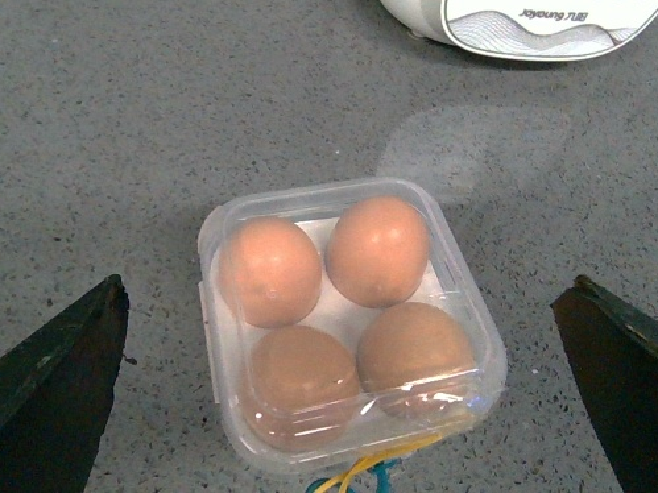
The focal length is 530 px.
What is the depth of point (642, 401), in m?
0.08
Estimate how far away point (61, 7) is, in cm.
37.6
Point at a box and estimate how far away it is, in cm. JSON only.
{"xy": [458, 397], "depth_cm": 17.2}
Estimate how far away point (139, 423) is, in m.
0.21
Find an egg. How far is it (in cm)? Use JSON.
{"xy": [379, 245], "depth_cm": 20.6}
